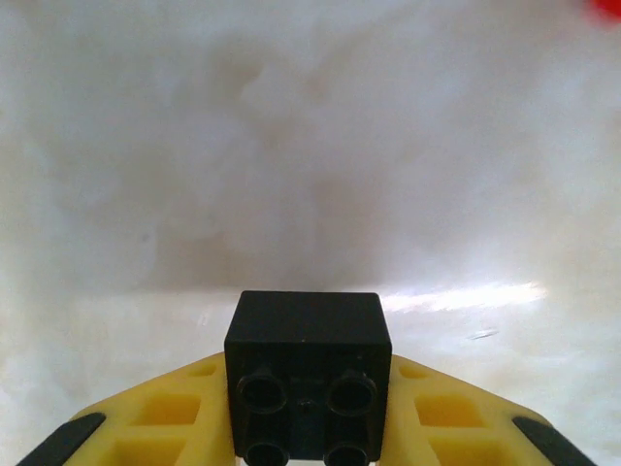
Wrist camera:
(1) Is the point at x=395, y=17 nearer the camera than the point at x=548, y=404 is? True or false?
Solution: True
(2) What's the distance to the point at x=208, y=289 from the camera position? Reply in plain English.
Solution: Approximately 0.117 meters.
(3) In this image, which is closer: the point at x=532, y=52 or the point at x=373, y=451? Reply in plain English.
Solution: The point at x=373, y=451 sits closer.
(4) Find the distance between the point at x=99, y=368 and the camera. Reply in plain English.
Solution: Approximately 0.125 meters.
